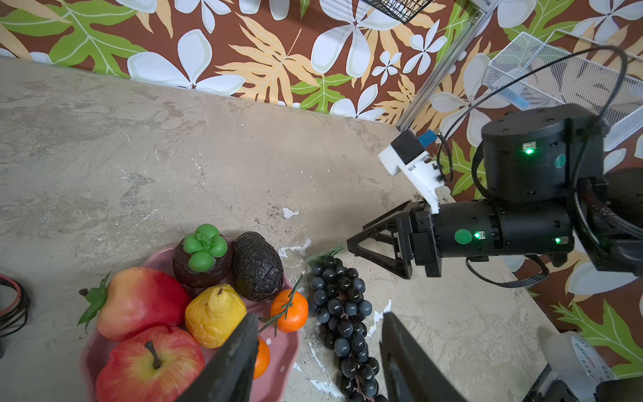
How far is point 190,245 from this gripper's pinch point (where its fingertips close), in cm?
18.8

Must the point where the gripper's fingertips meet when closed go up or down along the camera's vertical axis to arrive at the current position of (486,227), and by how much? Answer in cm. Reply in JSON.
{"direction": "up", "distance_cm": 2.4}

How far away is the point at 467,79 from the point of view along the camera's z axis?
0.709 meters

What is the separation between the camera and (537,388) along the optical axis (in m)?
0.384

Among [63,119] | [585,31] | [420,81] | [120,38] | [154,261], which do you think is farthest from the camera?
[420,81]

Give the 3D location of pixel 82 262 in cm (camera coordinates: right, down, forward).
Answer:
(-25.5, 6.4, 24.2)

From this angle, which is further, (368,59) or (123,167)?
(368,59)

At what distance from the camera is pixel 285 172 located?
455 mm

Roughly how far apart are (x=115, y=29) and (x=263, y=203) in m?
0.404

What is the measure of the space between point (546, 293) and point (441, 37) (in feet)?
2.375

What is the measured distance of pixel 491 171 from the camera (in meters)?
0.203

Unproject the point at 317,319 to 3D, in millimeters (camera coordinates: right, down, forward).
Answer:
(-3, 141, 282)

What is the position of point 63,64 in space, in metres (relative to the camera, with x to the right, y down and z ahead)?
(-0.475, -0.233, 0.417)

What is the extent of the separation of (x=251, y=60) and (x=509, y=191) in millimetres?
557

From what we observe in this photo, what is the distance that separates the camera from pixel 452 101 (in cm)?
74.9

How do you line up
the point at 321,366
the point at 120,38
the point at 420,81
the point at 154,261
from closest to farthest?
1. the point at 154,261
2. the point at 321,366
3. the point at 120,38
4. the point at 420,81

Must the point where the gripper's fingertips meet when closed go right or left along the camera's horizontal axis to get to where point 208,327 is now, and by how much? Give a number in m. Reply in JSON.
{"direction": "left", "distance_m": 0.104}

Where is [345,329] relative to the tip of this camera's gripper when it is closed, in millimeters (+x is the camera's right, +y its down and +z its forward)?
(30, 92, 167)

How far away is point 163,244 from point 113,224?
0.061 m

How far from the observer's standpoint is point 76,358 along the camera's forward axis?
7.90 inches

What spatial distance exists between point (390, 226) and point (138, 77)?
577 millimetres

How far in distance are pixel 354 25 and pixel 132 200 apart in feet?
1.928

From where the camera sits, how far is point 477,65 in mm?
682

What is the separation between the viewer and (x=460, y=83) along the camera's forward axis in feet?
2.383

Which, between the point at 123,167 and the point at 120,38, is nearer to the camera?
the point at 123,167

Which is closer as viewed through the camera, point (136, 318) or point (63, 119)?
point (136, 318)

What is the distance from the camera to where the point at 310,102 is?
0.681 metres
